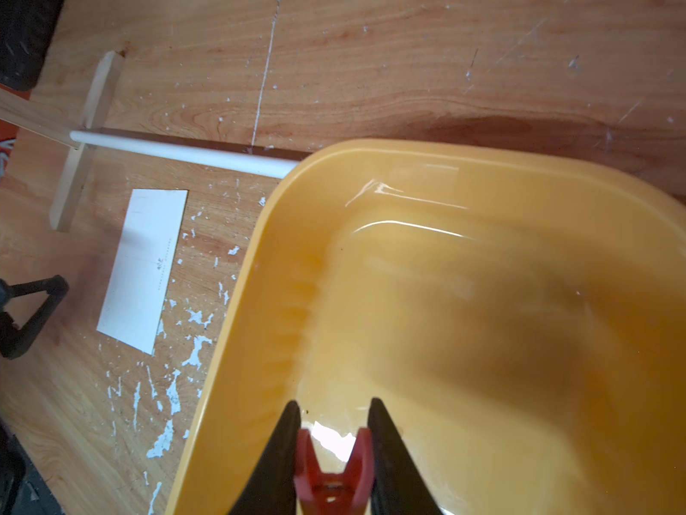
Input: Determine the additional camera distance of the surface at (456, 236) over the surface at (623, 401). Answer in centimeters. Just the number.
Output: 5
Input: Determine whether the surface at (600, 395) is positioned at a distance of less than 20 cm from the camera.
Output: Yes.
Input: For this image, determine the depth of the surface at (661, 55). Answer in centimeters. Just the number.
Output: 14
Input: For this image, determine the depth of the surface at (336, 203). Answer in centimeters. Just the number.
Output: 16
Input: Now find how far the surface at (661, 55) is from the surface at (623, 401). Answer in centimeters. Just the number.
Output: 15
